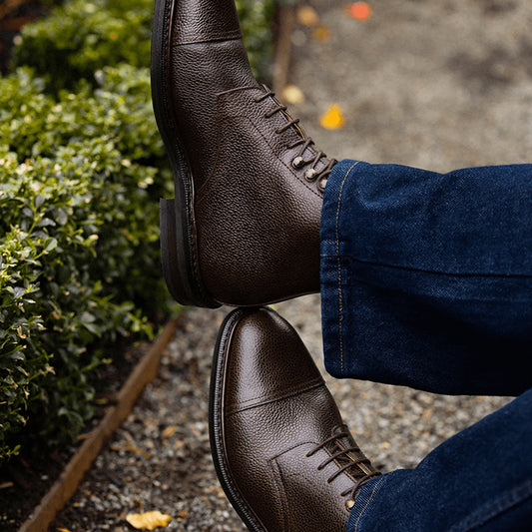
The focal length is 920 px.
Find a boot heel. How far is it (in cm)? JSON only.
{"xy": [174, 261], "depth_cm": 80.3}
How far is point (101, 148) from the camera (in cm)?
86.4
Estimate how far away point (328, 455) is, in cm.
74.9
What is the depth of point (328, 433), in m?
0.767
